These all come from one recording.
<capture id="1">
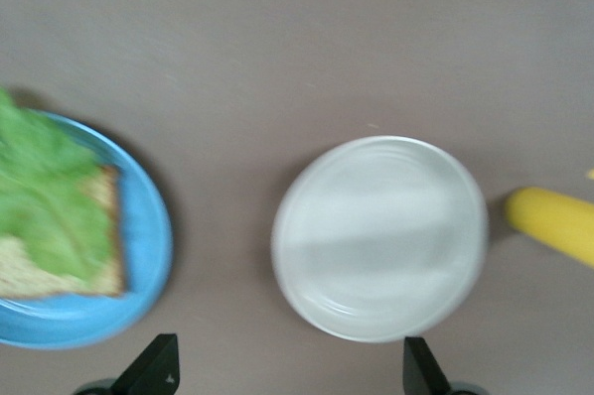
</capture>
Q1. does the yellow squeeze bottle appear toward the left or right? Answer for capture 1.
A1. right

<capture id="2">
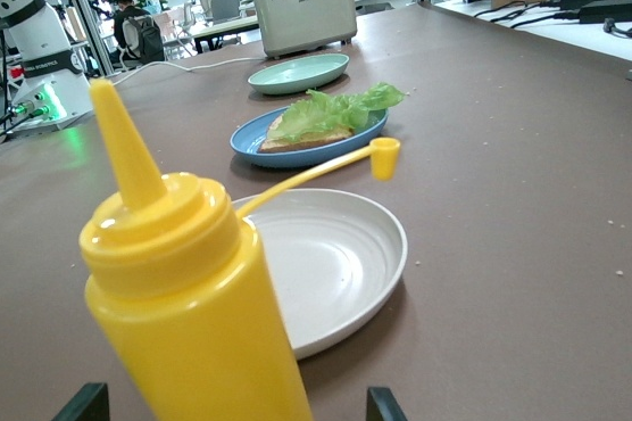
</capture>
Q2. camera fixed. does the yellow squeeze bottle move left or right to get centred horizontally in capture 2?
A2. right

